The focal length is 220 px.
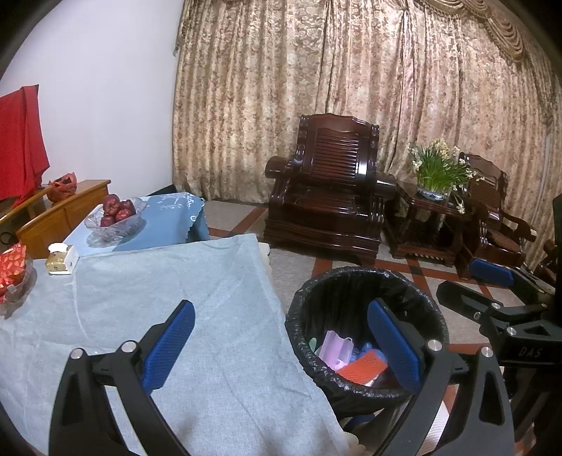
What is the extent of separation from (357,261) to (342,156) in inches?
34.81

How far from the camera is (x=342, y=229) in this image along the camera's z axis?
133.1cm

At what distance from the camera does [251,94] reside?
178.9 cm

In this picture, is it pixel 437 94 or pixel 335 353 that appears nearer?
pixel 335 353

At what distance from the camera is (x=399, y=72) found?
1305 millimetres

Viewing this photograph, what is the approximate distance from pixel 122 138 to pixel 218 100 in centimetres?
106.7

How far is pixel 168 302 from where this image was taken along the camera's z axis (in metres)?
0.40

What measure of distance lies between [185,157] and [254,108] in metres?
0.99

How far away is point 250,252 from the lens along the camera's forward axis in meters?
0.53

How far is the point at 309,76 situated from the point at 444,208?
1594 mm

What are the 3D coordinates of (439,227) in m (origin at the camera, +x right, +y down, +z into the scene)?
(1.626, -0.116, 1.768)

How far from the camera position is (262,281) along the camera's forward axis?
0.45m

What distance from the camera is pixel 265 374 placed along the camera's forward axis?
28.8 centimetres

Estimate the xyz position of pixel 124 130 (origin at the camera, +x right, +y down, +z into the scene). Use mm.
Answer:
(-1498, -1040, 1458)

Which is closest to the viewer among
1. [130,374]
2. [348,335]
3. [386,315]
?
[130,374]

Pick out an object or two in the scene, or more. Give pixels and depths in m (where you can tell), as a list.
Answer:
- grey cloth (168, 301): 0.402 m
- black liner (316, 291): 0.454 m
- pink face mask (335, 347): 0.497 m
- plant (438, 168): 1.152 m
- orange foam net (361, 368)
- small white box (63, 259)

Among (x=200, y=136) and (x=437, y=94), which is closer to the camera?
(x=437, y=94)

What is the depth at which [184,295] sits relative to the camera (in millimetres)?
423
